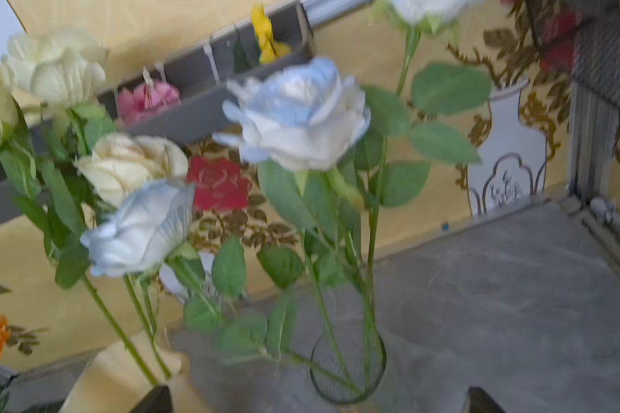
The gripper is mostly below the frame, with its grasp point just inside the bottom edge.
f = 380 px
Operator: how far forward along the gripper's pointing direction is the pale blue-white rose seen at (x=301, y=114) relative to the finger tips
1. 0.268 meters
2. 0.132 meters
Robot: 2
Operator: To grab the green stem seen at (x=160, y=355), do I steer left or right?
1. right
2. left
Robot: 2
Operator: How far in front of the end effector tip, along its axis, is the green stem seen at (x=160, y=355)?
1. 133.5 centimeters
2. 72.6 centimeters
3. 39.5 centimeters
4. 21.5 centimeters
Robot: 4
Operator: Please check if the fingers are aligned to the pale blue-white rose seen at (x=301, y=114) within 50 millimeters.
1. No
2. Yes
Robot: 2
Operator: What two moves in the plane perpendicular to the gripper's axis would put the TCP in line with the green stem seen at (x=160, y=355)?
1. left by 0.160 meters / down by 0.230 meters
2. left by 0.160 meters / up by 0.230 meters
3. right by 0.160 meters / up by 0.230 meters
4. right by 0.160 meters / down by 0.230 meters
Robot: 1
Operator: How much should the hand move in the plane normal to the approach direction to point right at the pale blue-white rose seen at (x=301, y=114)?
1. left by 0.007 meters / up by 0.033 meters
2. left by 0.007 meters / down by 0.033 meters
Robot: 1
